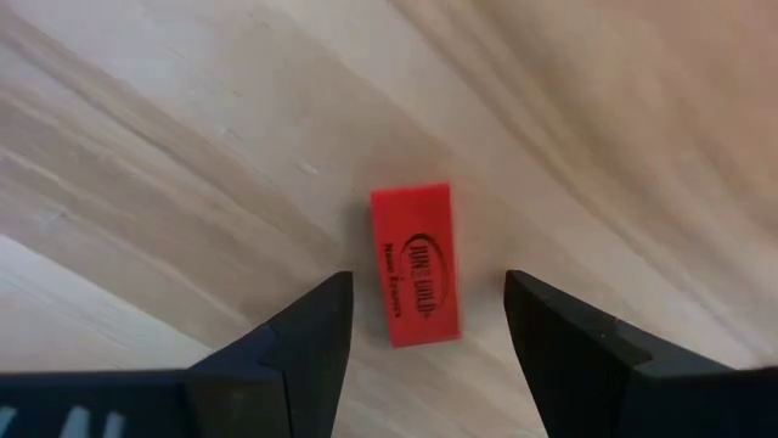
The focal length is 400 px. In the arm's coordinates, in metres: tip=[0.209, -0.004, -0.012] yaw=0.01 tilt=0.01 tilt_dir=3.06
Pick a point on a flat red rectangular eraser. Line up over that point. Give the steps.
Flat red rectangular eraser: at (413, 264)
Spot straight below the gripper: (433, 287)
Offset right in the picture ≈ -0.006 m
Offset up in the picture ≈ 0.010 m
Picture right, in the arm's axes = (cos(yaw), sin(yaw)) = (cos(0.01), sin(0.01)) = (1.000, 0.010)
Picture up, in the arm's axes = (-sin(yaw), cos(yaw)) = (-0.010, 1.000)
Move = offset right * picture right + offset up * picture up = -0.006 * (1.000, 0.010) + 0.010 * (-0.010, 1.000) = (-0.006, 0.010) m
Target = tip + move = (0.209, -0.004) + (-0.006, 0.010) = (0.203, 0.006) m
Distance to move = sqrt((-0.006)^2 + 0.010^2) = 0.012 m
Already lined up (within 0.02 m)? 0.012 < 0.02, so yes
